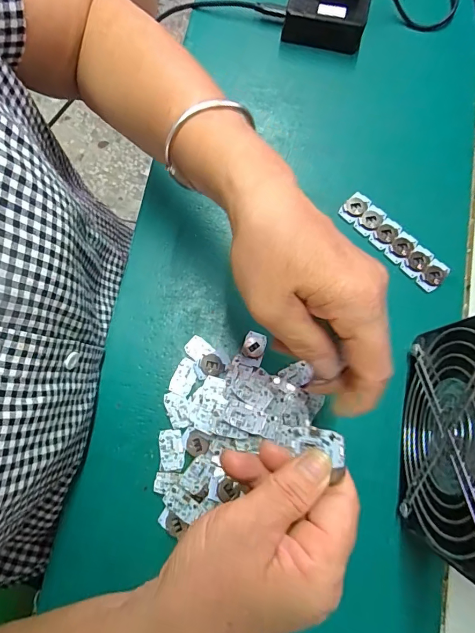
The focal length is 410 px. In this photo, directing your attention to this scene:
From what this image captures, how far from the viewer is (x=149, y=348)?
34.8 centimetres

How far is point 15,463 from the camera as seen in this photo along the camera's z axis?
0.22 metres

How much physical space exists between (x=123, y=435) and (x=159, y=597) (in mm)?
164

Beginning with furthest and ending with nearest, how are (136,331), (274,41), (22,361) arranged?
(274,41), (136,331), (22,361)

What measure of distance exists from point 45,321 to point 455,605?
0.36 meters

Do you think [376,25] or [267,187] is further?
[376,25]

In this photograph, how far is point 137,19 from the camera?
254 mm

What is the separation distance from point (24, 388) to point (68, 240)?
9.1 centimetres

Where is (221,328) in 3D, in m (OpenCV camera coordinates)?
(-0.015, 0.010, 0.357)

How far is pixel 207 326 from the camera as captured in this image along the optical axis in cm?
35.4

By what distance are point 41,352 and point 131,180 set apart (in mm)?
1024

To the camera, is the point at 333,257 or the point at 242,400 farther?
the point at 242,400

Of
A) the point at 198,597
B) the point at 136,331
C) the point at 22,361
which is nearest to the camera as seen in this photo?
the point at 198,597

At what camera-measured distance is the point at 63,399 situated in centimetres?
26.9

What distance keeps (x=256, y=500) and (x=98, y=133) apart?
122.7 cm

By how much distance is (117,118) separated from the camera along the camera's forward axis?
0.910 feet

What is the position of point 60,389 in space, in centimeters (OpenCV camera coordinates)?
(-11.7, 4.8, 26.4)

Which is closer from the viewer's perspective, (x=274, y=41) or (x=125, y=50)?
(x=125, y=50)

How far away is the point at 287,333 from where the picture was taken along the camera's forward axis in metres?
0.22

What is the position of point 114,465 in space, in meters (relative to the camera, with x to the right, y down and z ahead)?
(-0.100, 0.121, 0.329)

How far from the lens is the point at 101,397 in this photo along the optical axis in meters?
0.34

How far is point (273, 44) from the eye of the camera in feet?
1.37

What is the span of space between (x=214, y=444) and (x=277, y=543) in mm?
133
